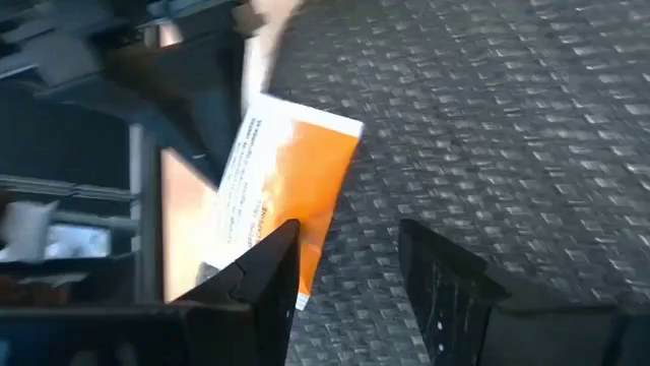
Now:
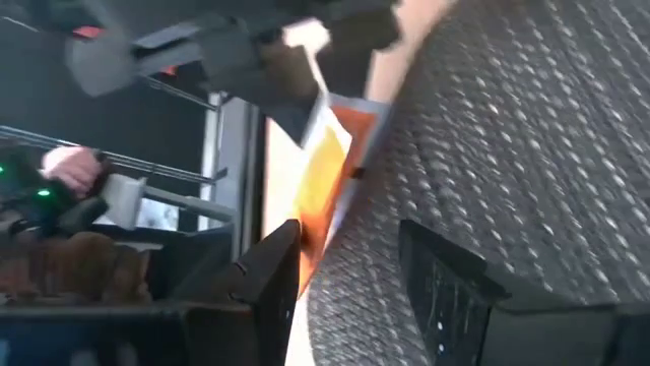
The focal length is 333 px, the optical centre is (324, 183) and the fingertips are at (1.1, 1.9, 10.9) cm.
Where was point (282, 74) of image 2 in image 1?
[139, 76]
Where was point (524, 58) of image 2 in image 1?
[363, 53]
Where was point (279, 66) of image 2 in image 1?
[136, 67]
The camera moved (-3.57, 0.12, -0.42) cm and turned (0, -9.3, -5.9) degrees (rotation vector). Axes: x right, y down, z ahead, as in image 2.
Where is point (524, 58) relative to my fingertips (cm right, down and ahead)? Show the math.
In image 1: (363, 53)
Lens distortion: small
Without the rotation = (363, 53) rotated by (0, 9.3, 5.9) degrees = (433, 56)
Disparity in x = 433 - 524 = -91 px
Pixels from centre = 433 - 324 = 109 px
Depth = (focal length · move right - pixels from centre · move ahead) / disparity = (333 · (-3.57) - 109 · (-0.42)) / (-91) = (-1188.81 - (-45.78)) / (-91) = -1143.03 / (-91) = 12.6 cm
Right of the camera = (x - centre x) · depth / focal length = (524 - 324) · 12.6 / 333 = 7.6 cm
Down from the camera = (y - centre y) · depth / focal length = (58 - 183) · 12.6 / 333 = -4.7 cm
From the fingertips = (right, down, depth) - fingertips = (7.6, -4.7, 12.6) - (1.1, 1.9, 10.9) = (6.5, -6.6, 1.7) cm
Would closing now pinch that exact spot? no
